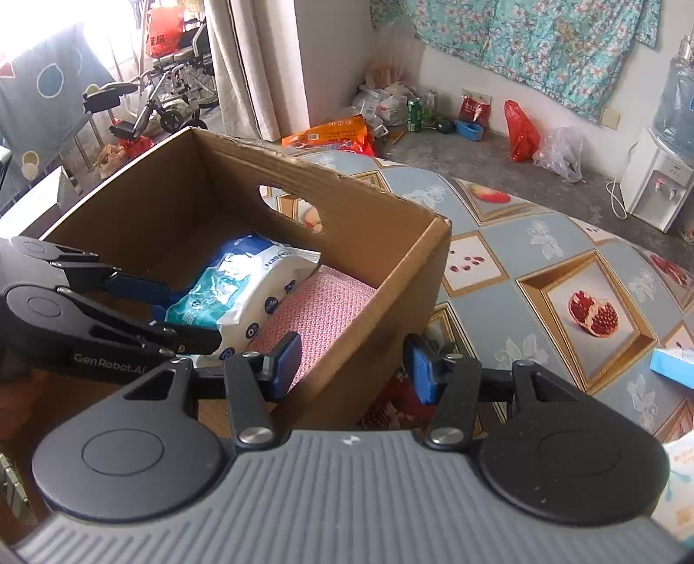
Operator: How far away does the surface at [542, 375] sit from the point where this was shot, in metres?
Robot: 0.075 metres
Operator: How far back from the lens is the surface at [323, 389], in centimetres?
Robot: 10.7 centimetres
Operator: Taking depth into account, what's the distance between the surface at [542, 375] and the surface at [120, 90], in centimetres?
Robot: 217.2 centimetres
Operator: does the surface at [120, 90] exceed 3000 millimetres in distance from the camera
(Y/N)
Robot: N
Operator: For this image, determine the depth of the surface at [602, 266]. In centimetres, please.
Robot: 28.0 centimetres
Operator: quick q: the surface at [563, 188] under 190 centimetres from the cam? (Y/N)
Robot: Y
